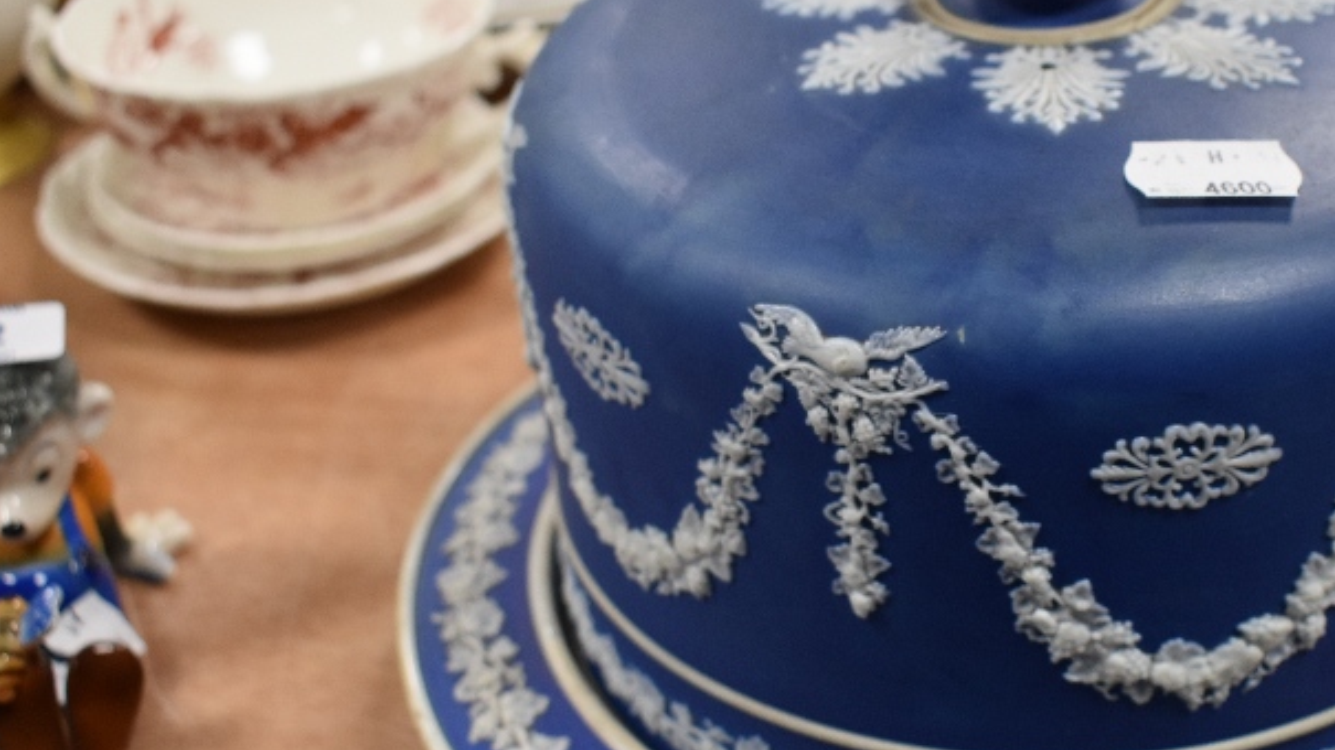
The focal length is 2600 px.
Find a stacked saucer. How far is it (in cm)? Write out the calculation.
Position in the image: (272, 252)
Edges: (47, 248), (502, 217)
Size in pixels = sqrt((502 - 47)^2 + (248 - 217)^2) = 456 px
Physical size: about 14.3 cm
Depth = focal length * physical size / size in pixels = 2600 * 14.3 / 456 = 81.5 cm
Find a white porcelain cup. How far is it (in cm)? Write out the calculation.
Position in the image: (272, 76)
Edges: (47, 98), (493, 49)
Size in pixels = sqrt((493 - 47)^2 + (98 - 49)^2) = 449 px
Physical size: about 14.2 cm
Depth = focal length * physical size / size in pixels = 2600 * 14.2 / 449 = 82.2 cm
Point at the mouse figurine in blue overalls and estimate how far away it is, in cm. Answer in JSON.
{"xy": [27, 563], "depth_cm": 63.9}
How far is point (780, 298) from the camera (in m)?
0.53
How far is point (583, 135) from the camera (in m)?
0.57
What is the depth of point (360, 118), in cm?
78.9
